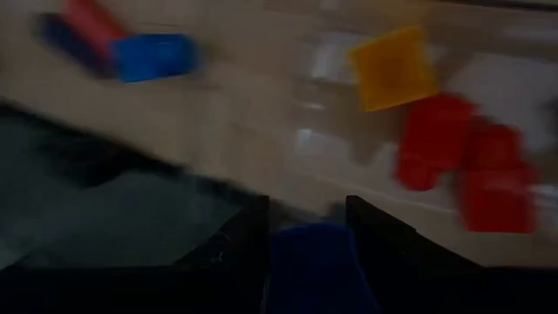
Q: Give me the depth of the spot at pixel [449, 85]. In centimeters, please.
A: 17.6 cm.
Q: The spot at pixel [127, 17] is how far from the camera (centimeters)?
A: 24.1 cm.
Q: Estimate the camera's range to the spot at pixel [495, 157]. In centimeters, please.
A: 15.0 cm.
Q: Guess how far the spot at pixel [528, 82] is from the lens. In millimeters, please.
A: 162 mm.
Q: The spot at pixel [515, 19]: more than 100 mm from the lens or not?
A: Yes.
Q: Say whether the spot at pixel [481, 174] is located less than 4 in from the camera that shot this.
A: No.
